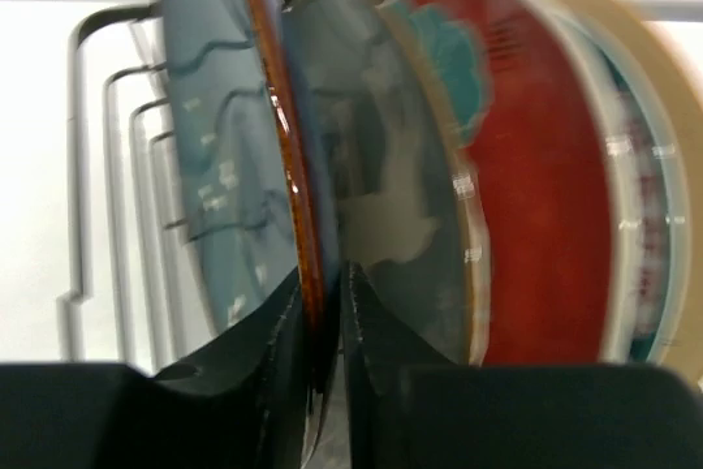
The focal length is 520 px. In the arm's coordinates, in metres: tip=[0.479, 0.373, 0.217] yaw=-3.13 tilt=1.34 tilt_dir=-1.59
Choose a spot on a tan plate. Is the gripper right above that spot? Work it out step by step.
Tan plate: at (695, 180)
Where the gripper would land: (328, 275)
Error right in the picture: about 0.118 m
Error up in the picture: about 0.032 m
Picture right, in the arm's axes = (cos(yaw), sin(yaw)) = (cos(-3.13), sin(-3.13)) = (-1.000, -0.012)
Picture up, in the arm's axes = (-sin(yaw), cos(yaw)) = (0.012, -1.000)
Move = error right * picture right + error up * picture up = 0.118 * (-1.000, -0.012) + 0.032 * (0.012, -1.000) = (-0.118, -0.033) m
New position = tip + move = (0.479, 0.373) + (-0.118, -0.033) = (0.361, 0.340) m
Length of the move = sqrt((-0.118)^2 + (-0.033)^2) = 0.123 m
Lined up (within 0.02 m)? 0.123 >= 0.02, so no
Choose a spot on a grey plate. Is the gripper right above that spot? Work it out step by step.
Grey plate: at (383, 193)
Where the gripper would land: (328, 275)
Error right in the picture: about 0.016 m
Error up in the picture: about 0.026 m
Picture right, in the arm's axes = (cos(yaw), sin(yaw)) = (cos(-3.13), sin(-3.13)) = (-1.000, -0.012)
Picture up, in the arm's axes = (-sin(yaw), cos(yaw)) = (0.012, -1.000)
Move = error right * picture right + error up * picture up = 0.016 * (-1.000, -0.012) + 0.026 * (0.012, -1.000) = (-0.016, -0.026) m
New position = tip + move = (0.479, 0.373) + (-0.016, -0.026) = (0.463, 0.347) m
Length of the move = sqrt((-0.016)^2 + (-0.026)^2) = 0.031 m
Lined up (within 0.02 m)? 0.031 >= 0.02, so no
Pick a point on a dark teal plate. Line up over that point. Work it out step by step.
Dark teal plate: at (220, 154)
Where the gripper would land: (328, 275)
Error right in the picture: about -0.041 m
Error up in the picture: about 0.065 m
Picture right, in the arm's axes = (cos(yaw), sin(yaw)) = (cos(-3.13), sin(-3.13)) = (-1.000, -0.012)
Picture up, in the arm's axes = (-sin(yaw), cos(yaw)) = (0.012, -1.000)
Move = error right * picture right + error up * picture up = -0.041 * (-1.000, -0.012) + 0.065 * (0.012, -1.000) = (0.042, -0.065) m
New position = tip + move = (0.479, 0.373) + (0.042, -0.065) = (0.521, 0.308) m
Length of the move = sqrt(0.042^2 + (-0.065)^2) = 0.077 m
Lined up to begin with (within 0.02 m)? 0.077 >= 0.02, so no
